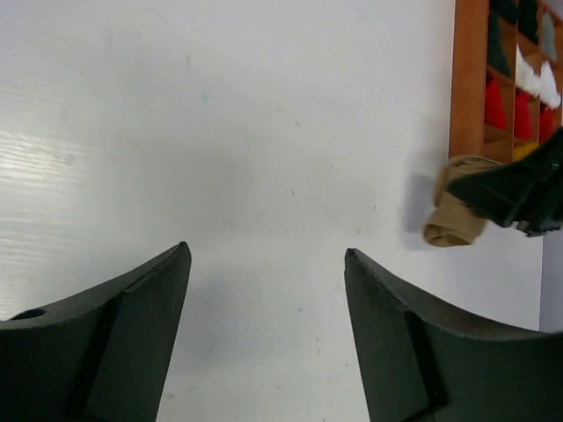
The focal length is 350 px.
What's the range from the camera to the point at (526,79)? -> 55.5 centimeters
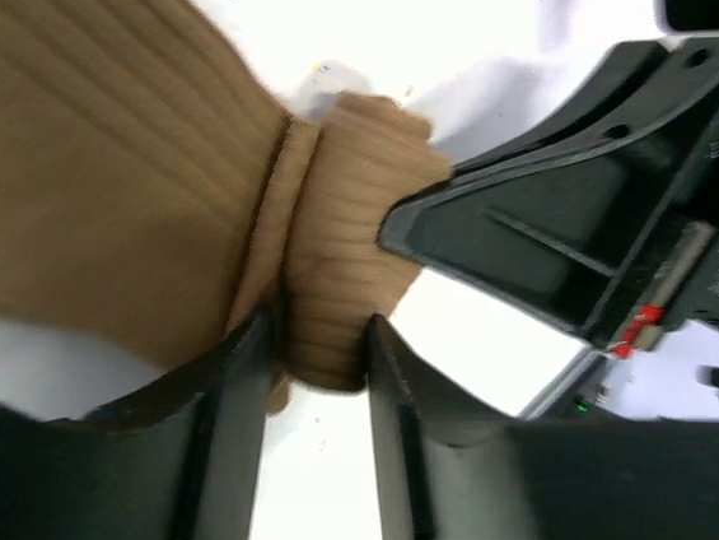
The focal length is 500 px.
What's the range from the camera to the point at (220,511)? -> 8.9 centimeters
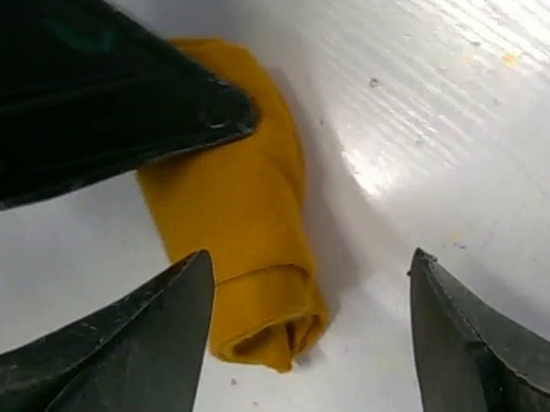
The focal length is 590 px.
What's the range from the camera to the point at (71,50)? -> 15.4 centimeters
